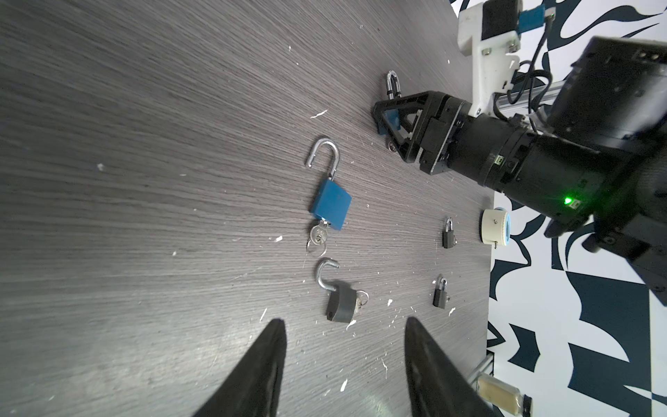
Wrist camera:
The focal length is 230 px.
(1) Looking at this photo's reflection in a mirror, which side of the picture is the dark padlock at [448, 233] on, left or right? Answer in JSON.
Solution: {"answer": "left"}
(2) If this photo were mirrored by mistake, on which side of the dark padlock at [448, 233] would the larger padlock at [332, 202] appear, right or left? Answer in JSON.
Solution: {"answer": "right"}
